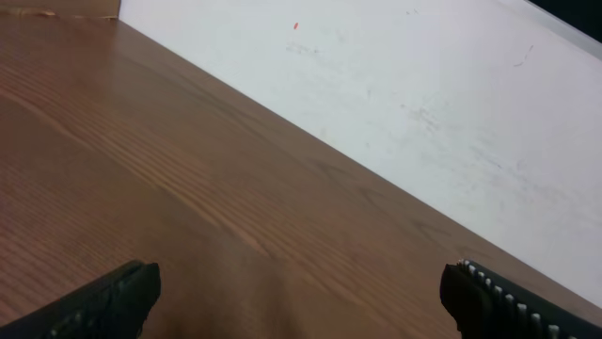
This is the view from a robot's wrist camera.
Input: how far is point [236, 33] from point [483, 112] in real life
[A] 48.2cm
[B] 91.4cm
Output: A
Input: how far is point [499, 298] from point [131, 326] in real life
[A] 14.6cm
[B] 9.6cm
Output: B
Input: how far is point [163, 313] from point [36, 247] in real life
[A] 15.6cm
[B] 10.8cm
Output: B
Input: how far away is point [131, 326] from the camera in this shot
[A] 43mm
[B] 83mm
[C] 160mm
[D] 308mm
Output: B
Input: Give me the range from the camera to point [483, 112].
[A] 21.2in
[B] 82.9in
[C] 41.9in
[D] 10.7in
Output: A
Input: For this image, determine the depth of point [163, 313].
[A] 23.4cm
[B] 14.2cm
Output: A
